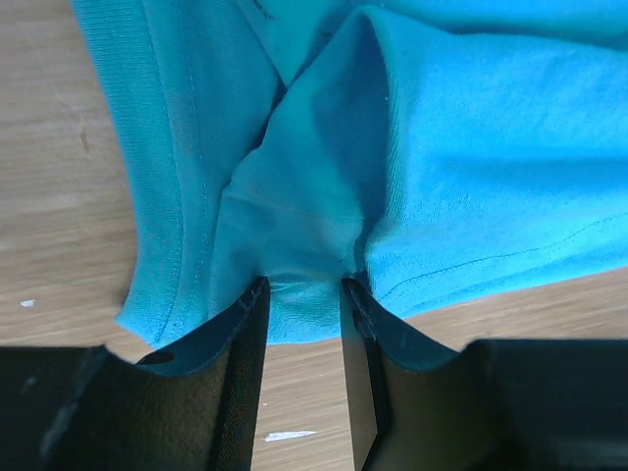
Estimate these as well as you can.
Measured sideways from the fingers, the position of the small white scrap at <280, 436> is 2 centimetres to the left.
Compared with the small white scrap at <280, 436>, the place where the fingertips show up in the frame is higher.
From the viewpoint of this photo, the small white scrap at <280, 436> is 26 centimetres away.
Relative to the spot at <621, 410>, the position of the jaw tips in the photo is higher.
